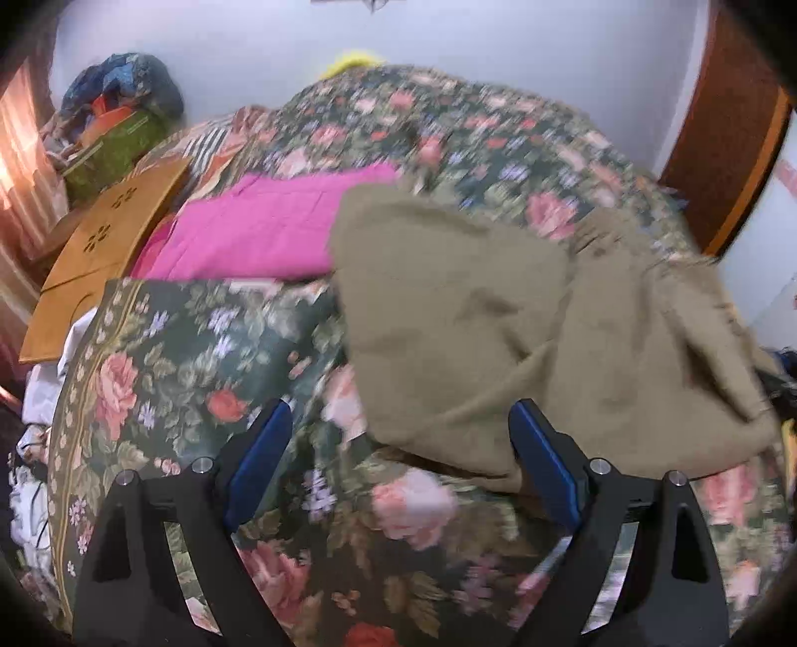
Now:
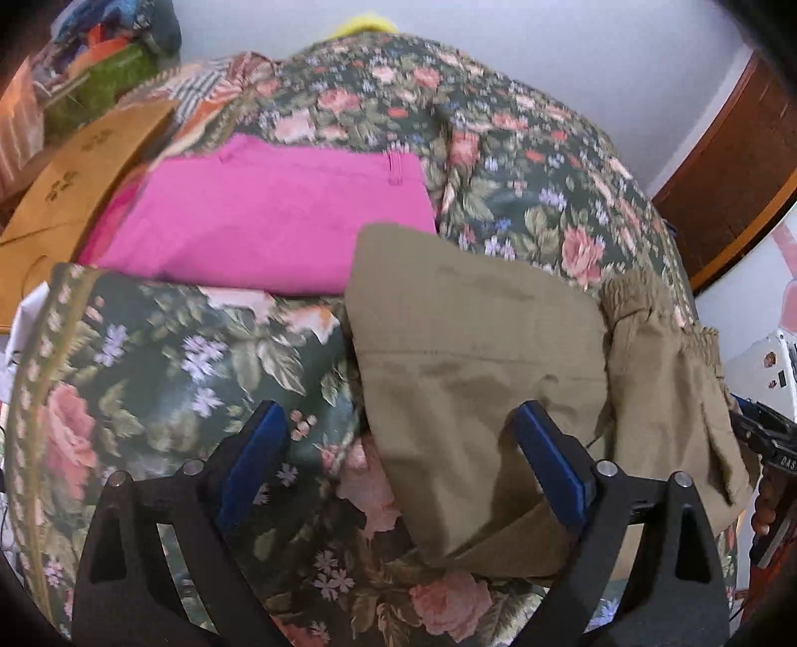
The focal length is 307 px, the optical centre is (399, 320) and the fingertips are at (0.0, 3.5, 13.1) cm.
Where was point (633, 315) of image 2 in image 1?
[589, 245]
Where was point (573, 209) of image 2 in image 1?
[534, 179]
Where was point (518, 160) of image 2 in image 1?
[480, 149]
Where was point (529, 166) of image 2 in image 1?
[490, 152]
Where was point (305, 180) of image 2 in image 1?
[300, 199]
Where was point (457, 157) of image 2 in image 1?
[422, 158]
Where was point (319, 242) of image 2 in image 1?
[312, 239]
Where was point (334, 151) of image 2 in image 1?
[325, 175]
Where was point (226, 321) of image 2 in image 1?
[242, 298]
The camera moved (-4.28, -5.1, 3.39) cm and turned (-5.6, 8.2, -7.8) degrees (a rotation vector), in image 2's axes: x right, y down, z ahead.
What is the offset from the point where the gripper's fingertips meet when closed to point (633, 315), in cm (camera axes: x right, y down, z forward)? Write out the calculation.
Match in image 1: (589, 245)
Lens distortion: too large to triangulate
Depth ≈ 15.2 cm
Right of the camera ≈ 14.7 cm
Down from the camera ≈ -0.4 cm
Offset = (right, down, depth) - fingertips = (14.7, -0.4, 15.2) - (0.0, 3.5, 13.1) = (14.7, -3.9, 2.1) cm
Between the fingers? no
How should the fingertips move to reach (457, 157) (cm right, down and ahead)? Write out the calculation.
Match in image 1: (422, 158)
Lens distortion: noticeable, but triangulation still works here
With the camera's turn undone = (422, 158) rotated by (5.6, -8.2, 7.8) degrees = (403, 121)
Shift in x = 403 - 457 = -54 px
Pixels from centre = 403 - 399 = 4 px
Depth = (focal length × move right - pixels from centre × move ahead) / shift = (307 × (-4.28) - 4 × 3.39) / (-54) = (-1313.96 - 13.56) / (-54) = -1327.52 / (-54) = 24.6 cm
Right of the camera ≈ 5.1 cm
Down from the camera ≈ -14.8 cm
Offset = (right, down, depth) - fingertips = (5.1, -14.8, 24.6) - (0.0, 3.5, 13.1) = (5.1, -18.3, 11.5) cm
Between the fingers? no
